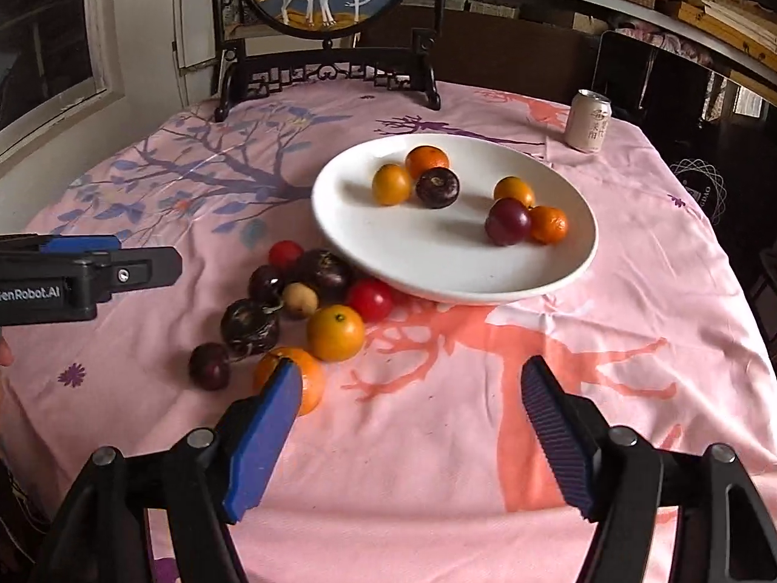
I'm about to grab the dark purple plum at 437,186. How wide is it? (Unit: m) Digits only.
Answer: 0.042
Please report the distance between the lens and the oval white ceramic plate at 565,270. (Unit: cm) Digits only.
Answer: 27.3
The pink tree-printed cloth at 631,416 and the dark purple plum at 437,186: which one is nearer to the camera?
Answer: pink tree-printed cloth
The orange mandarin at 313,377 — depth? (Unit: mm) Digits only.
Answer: 195
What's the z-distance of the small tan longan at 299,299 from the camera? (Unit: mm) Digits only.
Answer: 242
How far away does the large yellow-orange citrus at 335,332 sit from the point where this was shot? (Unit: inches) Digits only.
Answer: 8.3
